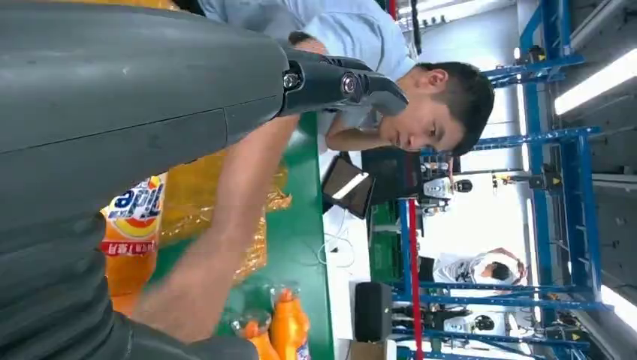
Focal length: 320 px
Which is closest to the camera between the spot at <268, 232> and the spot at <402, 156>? The spot at <268, 232>
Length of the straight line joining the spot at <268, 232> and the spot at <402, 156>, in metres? 1.35 meters
